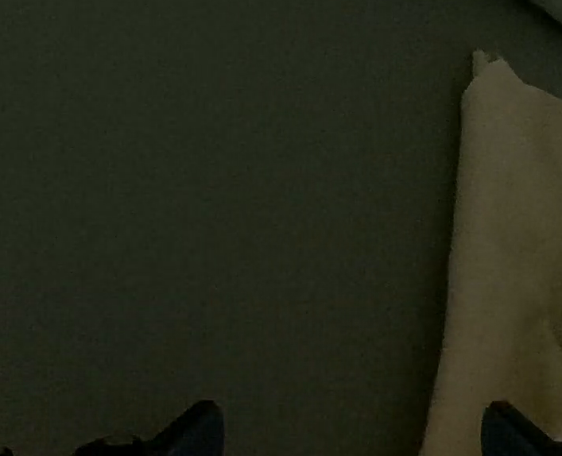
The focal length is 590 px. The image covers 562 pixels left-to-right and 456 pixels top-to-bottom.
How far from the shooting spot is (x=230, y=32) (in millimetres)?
238

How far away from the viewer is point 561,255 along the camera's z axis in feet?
0.863

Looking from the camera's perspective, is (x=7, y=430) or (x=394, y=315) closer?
(x=7, y=430)

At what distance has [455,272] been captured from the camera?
229mm

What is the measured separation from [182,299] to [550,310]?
167 mm

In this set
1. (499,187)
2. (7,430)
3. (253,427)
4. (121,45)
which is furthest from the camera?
(499,187)

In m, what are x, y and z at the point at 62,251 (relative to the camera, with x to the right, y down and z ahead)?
(-0.067, 0.006, 0.171)

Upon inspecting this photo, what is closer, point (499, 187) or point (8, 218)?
point (8, 218)

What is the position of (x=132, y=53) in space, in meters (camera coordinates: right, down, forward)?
(-0.057, -0.066, 0.212)

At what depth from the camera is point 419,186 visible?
247mm

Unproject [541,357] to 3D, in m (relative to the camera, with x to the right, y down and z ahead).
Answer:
(0.110, 0.055, 0.230)

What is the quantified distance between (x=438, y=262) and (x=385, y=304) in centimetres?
3.6

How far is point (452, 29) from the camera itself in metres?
0.314

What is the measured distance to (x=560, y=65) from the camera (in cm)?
36.1

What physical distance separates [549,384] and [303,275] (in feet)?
0.388

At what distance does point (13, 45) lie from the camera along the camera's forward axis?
191mm

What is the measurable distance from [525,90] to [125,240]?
9.34 inches

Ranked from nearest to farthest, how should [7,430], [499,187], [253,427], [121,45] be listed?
[7,430]
[253,427]
[121,45]
[499,187]

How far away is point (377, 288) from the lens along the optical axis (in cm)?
21.6

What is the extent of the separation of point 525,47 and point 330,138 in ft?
0.639

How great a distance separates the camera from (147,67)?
21.3 cm

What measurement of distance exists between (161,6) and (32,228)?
11.1 cm

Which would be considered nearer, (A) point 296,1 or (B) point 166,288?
(B) point 166,288
